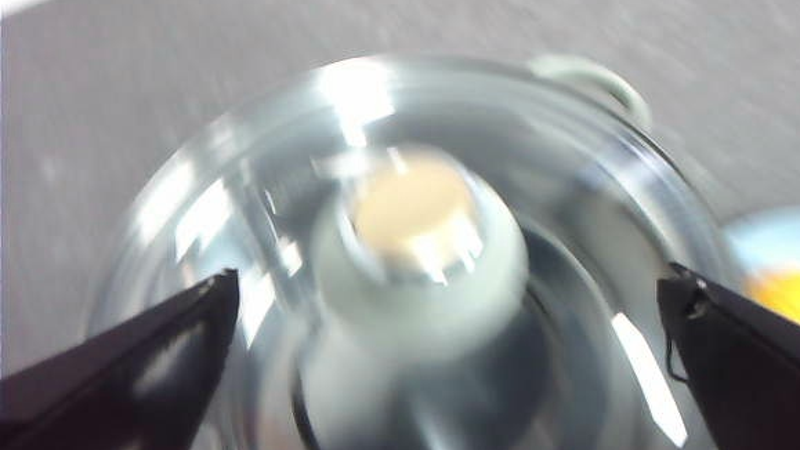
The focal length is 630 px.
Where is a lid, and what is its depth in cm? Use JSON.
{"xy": [449, 233], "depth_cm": 19.1}
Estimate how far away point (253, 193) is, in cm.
28.2
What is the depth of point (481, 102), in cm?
30.3
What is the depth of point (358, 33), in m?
0.522
